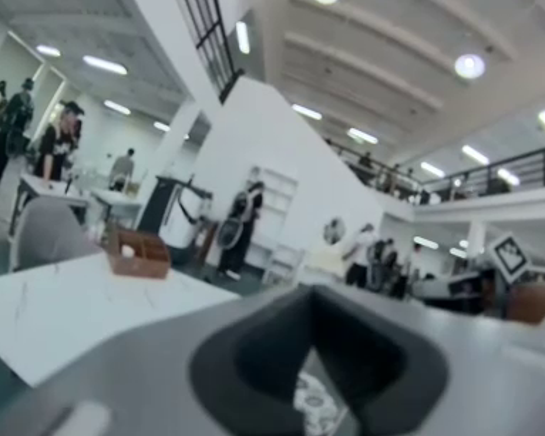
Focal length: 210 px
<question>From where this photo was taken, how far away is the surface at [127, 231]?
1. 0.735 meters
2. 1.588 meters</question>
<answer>1</answer>
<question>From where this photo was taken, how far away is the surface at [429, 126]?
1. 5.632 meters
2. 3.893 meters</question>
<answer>1</answer>
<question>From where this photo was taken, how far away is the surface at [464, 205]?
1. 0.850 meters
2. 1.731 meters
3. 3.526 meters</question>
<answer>3</answer>
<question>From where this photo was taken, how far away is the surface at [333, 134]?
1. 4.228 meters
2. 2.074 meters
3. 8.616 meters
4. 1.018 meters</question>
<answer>3</answer>
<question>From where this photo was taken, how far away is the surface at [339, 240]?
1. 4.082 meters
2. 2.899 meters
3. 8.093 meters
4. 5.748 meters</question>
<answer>1</answer>
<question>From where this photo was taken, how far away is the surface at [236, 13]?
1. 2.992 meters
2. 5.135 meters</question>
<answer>1</answer>
